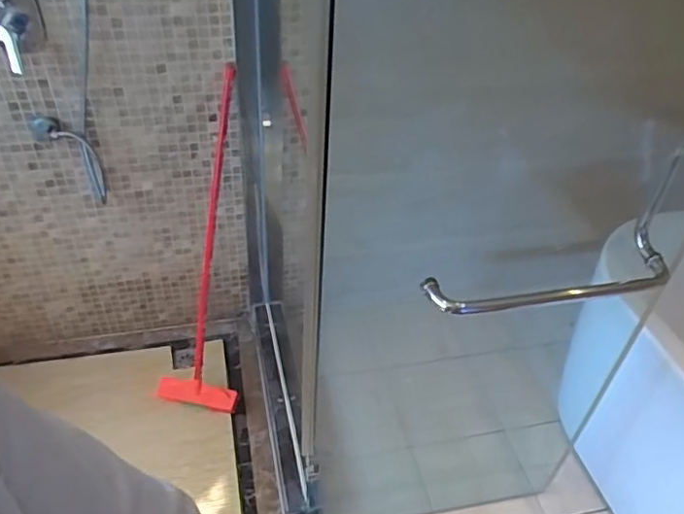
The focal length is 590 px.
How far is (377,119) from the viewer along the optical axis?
134.8 cm

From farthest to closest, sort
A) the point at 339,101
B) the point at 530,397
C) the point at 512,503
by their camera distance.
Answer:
the point at 530,397 → the point at 512,503 → the point at 339,101

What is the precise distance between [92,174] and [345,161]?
583mm

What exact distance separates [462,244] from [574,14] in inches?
25.78

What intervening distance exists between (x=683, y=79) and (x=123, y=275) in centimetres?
146.2

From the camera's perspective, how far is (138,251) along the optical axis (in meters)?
1.499

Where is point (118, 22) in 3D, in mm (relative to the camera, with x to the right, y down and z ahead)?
(-404, -422, 1071)

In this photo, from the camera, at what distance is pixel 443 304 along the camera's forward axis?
2.964ft

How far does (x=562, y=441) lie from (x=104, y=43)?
1.435 m

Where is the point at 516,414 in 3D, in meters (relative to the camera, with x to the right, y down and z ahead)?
(0.479, 0.433, 1.601)

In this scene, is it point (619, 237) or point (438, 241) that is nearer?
point (619, 237)

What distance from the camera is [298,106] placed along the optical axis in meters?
1.253

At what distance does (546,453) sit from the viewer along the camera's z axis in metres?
1.515

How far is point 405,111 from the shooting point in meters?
1.327

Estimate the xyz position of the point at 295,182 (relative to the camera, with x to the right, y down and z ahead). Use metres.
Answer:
(-0.113, -0.183, 1.443)

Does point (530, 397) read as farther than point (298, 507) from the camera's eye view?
Yes

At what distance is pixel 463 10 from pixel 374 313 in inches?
35.65

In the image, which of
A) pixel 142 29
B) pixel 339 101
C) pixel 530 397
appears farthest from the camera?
pixel 530 397

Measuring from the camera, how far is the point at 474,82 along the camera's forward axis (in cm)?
129.1

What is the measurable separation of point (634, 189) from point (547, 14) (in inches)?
27.35

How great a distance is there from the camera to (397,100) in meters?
1.293

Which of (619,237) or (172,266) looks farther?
(172,266)

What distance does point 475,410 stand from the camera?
5.282 ft
